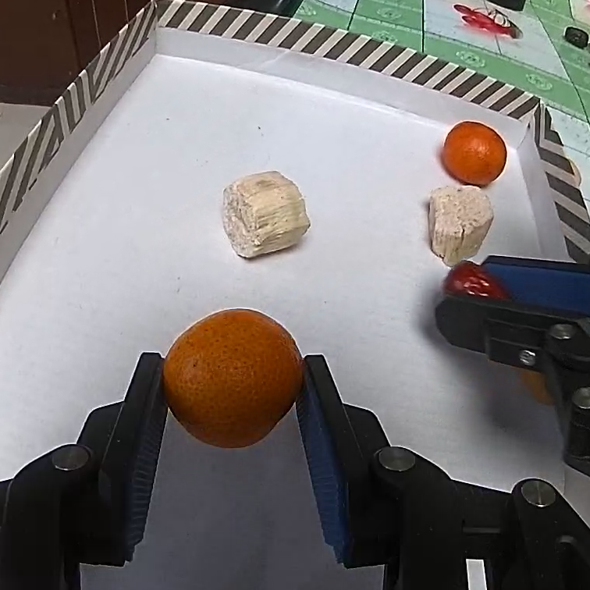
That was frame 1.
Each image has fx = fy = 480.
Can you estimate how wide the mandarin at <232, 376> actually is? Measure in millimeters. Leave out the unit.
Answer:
33
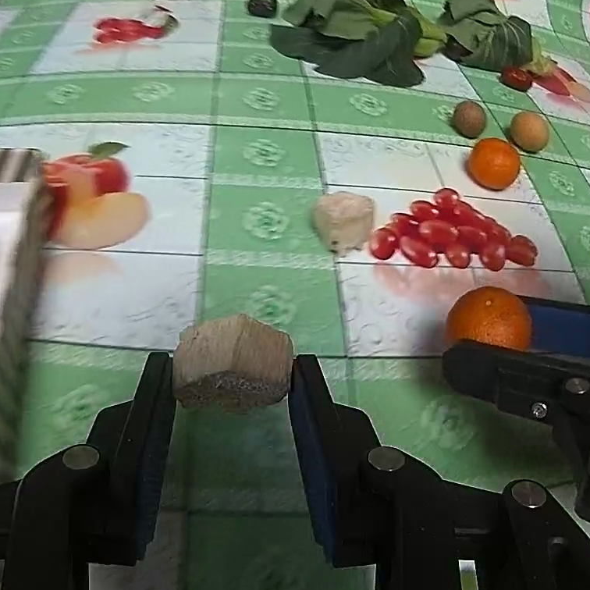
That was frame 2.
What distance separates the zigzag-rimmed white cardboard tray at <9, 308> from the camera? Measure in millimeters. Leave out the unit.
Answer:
154
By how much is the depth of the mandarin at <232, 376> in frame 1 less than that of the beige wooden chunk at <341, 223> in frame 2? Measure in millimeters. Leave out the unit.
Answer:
96
